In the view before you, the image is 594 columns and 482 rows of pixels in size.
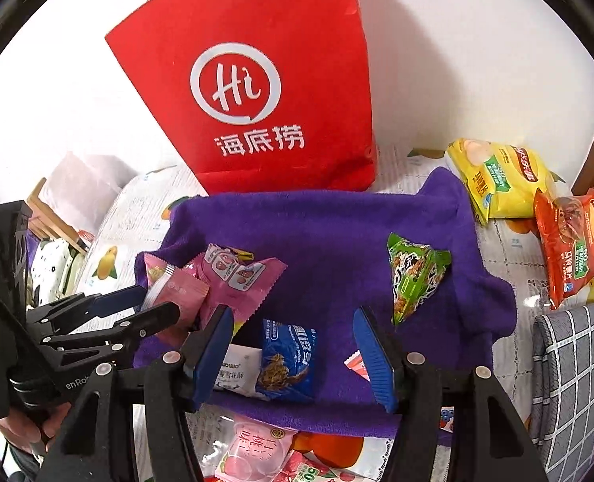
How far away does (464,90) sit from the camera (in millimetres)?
219

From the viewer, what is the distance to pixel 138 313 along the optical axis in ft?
0.439

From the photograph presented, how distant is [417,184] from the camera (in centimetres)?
27.3

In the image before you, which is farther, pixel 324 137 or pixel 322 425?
pixel 324 137

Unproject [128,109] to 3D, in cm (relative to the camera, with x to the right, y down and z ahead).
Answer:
(-30.6, -24.3, 31.9)

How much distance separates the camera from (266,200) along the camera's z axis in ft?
0.852

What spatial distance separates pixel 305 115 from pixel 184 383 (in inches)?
8.21

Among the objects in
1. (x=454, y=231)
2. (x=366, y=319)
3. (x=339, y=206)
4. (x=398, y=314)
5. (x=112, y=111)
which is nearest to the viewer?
(x=366, y=319)

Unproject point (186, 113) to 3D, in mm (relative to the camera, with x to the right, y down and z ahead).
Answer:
(-111, -130, 205)

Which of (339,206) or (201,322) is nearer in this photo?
(201,322)

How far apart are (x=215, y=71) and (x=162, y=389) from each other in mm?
218

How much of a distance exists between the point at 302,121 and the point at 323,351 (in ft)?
0.658

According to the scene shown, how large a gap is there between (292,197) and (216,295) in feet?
0.416

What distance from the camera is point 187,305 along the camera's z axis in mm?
178

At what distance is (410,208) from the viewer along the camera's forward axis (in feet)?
0.721

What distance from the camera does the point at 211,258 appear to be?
18.9cm

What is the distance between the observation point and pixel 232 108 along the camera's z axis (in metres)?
0.196

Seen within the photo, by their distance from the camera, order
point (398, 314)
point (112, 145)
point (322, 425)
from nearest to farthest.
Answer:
point (322, 425)
point (398, 314)
point (112, 145)

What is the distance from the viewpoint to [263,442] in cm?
14.1

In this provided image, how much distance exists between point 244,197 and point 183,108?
0.121m

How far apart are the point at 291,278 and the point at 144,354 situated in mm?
172

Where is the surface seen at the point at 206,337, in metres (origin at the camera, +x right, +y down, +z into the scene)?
(-0.035, 0.037, 0.083)

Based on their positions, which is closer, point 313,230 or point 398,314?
point 398,314
